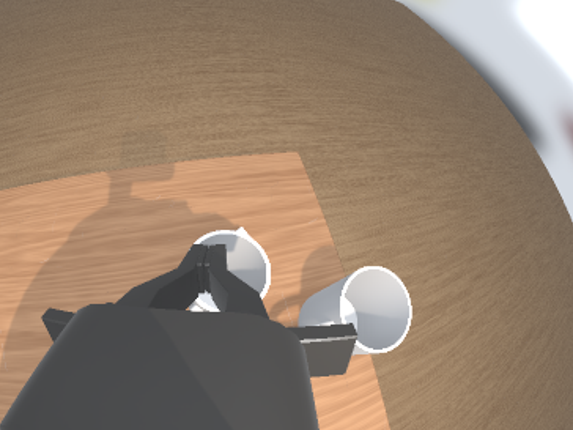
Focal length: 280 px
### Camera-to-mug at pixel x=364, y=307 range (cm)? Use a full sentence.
The distance between the camera and the mug at pixel x=364, y=307 comes out to 30.3 cm.

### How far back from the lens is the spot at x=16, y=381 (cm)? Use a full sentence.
From where the picture was taken, the spot at x=16, y=381 is about 15.9 cm away.

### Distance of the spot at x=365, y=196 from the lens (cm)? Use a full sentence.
The spot at x=365, y=196 lies at roughly 125.8 cm from the camera.

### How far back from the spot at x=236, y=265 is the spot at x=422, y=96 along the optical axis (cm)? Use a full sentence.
The spot at x=422, y=96 sits deeper in the scene than the spot at x=236, y=265, by 174.1 cm.

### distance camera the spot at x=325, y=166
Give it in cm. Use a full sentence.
Measured from the camera, the spot at x=325, y=166 is 126.5 cm away.

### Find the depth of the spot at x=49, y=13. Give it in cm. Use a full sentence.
The spot at x=49, y=13 has a depth from the camera of 134.1 cm.

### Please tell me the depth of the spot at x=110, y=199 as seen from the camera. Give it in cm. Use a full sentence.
Along the camera's viewing axis, the spot at x=110, y=199 is 29.3 cm out.

